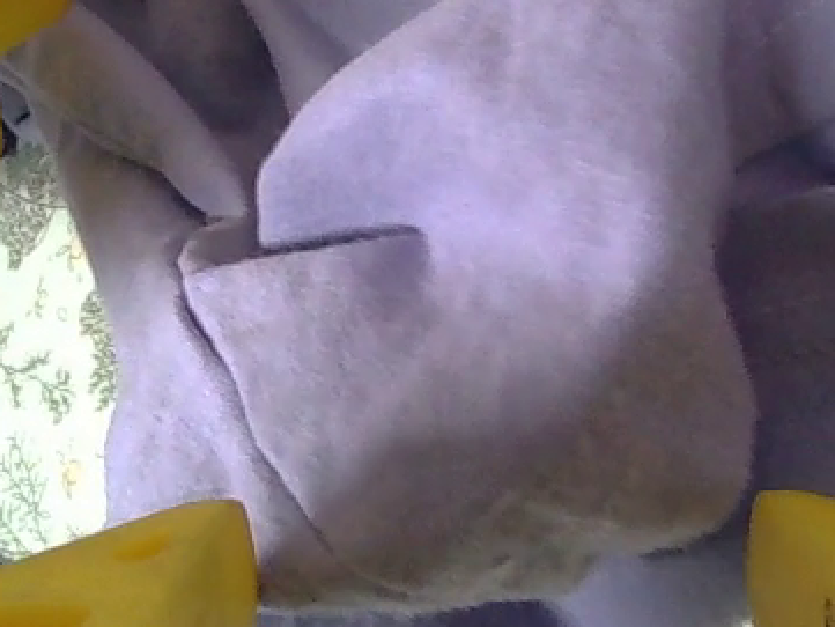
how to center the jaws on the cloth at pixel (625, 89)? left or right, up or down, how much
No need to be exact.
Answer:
Right 14 millimeters and up 41 millimeters
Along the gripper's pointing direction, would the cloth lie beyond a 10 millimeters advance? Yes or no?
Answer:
Yes
